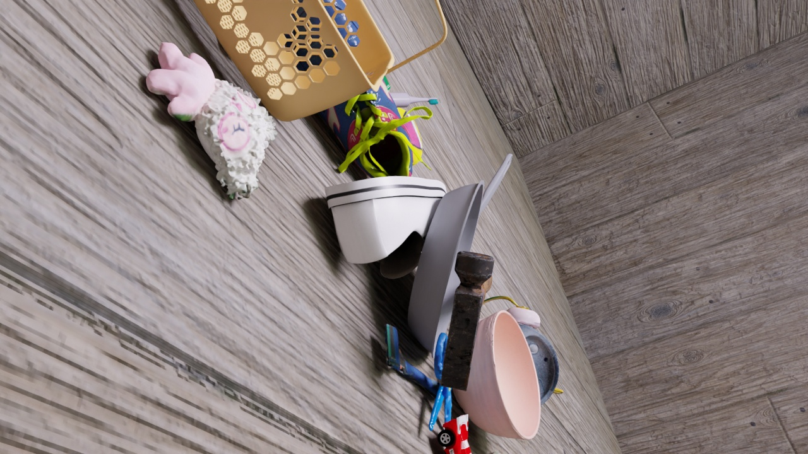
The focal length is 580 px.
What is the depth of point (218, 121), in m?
0.390
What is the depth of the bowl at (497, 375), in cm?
70.4
